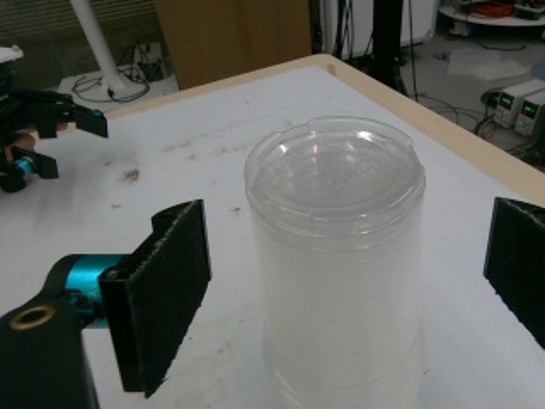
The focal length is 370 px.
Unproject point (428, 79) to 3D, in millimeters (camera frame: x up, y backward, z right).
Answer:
(728, -2067, 905)

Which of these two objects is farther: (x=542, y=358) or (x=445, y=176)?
(x=445, y=176)

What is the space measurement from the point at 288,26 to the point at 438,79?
90.2 cm

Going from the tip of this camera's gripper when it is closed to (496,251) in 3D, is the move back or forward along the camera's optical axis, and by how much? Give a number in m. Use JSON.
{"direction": "back", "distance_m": 0.020}

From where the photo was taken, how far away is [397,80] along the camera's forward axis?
4.799 feet

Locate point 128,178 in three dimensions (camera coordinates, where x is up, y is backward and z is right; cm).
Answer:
(3.1, -45.4, -16.8)

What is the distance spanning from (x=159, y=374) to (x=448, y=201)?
0.328m

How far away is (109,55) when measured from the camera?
211.4cm

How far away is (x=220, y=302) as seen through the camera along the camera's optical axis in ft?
0.969

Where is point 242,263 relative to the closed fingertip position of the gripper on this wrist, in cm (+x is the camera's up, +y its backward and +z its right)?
(-4.4, -21.2, -4.5)

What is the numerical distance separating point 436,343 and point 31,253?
370 mm

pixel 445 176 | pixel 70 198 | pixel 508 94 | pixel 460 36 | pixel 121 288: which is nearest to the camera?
pixel 121 288

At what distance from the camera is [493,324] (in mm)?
242

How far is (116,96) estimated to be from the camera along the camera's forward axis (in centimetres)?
211.0

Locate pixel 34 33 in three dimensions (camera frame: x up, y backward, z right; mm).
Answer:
(963, -2203, -1327)

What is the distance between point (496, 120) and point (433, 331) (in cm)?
170.3

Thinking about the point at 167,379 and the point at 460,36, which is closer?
the point at 167,379

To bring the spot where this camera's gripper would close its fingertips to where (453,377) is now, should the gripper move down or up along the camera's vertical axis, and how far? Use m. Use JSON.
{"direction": "down", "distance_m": 0.102}

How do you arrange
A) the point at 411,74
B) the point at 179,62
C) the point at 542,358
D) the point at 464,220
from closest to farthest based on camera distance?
the point at 542,358, the point at 464,220, the point at 179,62, the point at 411,74

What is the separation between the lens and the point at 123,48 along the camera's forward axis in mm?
2286

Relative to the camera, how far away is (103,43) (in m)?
2.058

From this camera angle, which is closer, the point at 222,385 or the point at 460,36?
the point at 222,385

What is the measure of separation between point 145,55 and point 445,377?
2.387 metres

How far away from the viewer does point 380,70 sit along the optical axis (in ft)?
4.722

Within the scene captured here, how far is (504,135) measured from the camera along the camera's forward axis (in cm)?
154.9

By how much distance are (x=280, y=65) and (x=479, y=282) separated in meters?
0.564

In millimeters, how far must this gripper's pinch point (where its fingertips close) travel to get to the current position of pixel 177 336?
54
